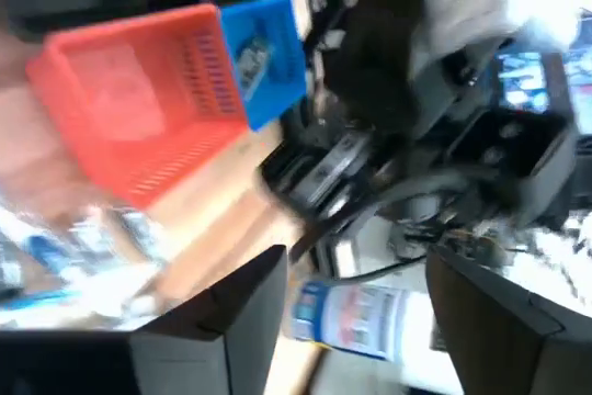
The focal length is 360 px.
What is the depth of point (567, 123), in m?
0.171
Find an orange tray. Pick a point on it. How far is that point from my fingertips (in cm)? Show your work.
Where the fingertips would meet: at (357, 259), depth ≈ 10.9 cm
Orange tray: at (132, 78), depth ≈ 28.5 cm
Ahead = object depth − fingertip depth = 28.5 − 10.9 = 17.6 cm
Right of the fingertips ≈ -16.5 cm
Down from the fingertips ≈ -11.5 cm
Straight-line distance = √(ahead² + right² + down²) = √(17.6² + (-16.5)² + (-11.5)²) = 26.7 cm
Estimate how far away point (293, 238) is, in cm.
57.0
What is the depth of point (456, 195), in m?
0.187
